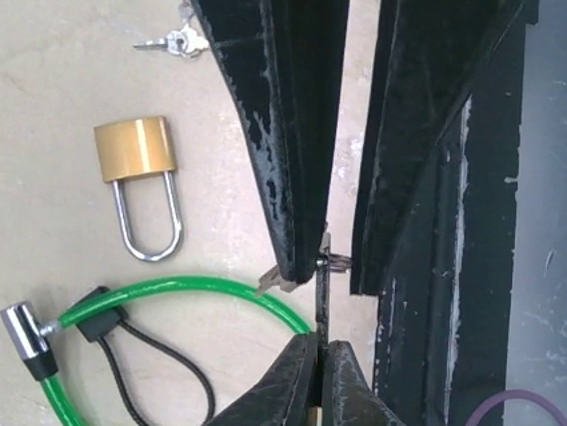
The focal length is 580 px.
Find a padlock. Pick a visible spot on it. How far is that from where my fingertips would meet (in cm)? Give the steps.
Where the fingertips would meet: at (322, 350), depth ~ 14.8 cm
Padlock: at (134, 140), depth ~ 45.1 cm
Ahead = object depth - fingertip depth = 45.1 - 14.8 = 30.3 cm
Right of the fingertips ~ -16.5 cm
Down from the fingertips ~ -11.5 cm
Straight-line distance = sqrt(ahead**2 + right**2 + down**2) = sqrt(30.3**2 + (-16.5)**2 + (-11.5)**2) = 36.4 cm
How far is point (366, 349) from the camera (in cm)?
47.1
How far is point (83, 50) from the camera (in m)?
0.471
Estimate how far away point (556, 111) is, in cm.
50.6
